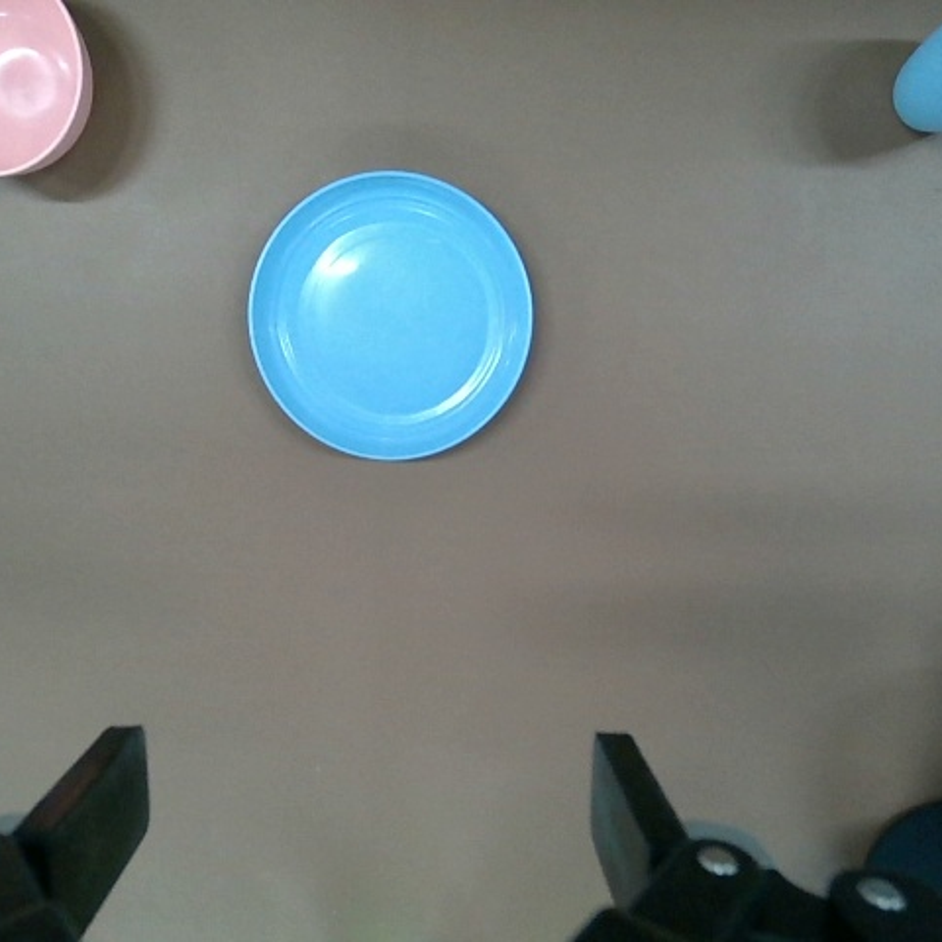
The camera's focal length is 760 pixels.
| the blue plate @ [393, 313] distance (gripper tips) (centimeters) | 42.2 |
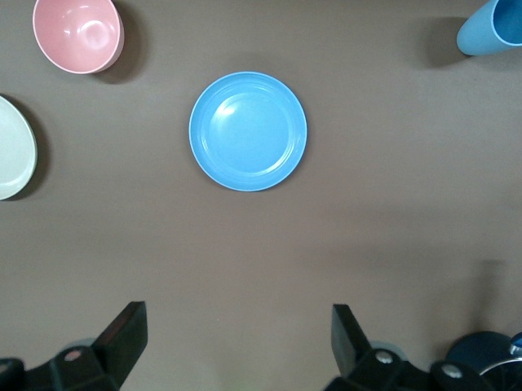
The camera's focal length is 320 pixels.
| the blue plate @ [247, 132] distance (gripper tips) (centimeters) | 42.1 |
